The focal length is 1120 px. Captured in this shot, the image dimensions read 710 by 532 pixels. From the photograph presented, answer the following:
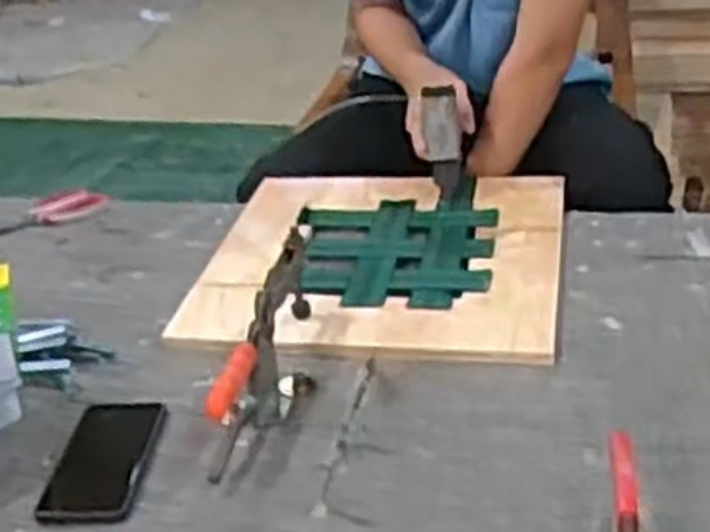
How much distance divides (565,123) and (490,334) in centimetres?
45.2

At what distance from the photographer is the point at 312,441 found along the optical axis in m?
1.003

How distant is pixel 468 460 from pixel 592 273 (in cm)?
35.7

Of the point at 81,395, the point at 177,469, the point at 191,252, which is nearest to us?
the point at 177,469

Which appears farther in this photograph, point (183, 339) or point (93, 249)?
point (93, 249)

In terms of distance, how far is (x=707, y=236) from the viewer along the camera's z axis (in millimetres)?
1276

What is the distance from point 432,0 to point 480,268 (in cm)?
50.5

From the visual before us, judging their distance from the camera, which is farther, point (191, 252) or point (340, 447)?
point (191, 252)

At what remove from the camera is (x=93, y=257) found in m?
1.379

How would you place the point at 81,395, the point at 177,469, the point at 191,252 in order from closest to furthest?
the point at 177,469 < the point at 81,395 < the point at 191,252

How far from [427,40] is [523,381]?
733 millimetres

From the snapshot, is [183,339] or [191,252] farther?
[191,252]

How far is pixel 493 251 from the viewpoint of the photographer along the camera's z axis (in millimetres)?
1279

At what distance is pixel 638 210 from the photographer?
1394mm

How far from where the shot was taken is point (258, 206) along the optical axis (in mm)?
1454

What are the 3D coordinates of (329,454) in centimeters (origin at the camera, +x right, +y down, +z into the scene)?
(-2.2, 16.3, 98.5)

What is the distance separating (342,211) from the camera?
140.2 cm

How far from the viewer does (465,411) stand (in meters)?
1.024

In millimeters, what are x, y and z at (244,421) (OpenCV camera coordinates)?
(-99, 140, 1023)

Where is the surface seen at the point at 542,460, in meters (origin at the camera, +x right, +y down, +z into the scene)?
(0.156, 0.162, 0.940)

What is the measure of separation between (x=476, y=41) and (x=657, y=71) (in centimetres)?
69.4

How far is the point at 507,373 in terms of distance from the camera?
1.066m

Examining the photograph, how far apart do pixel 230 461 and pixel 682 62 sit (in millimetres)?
1439
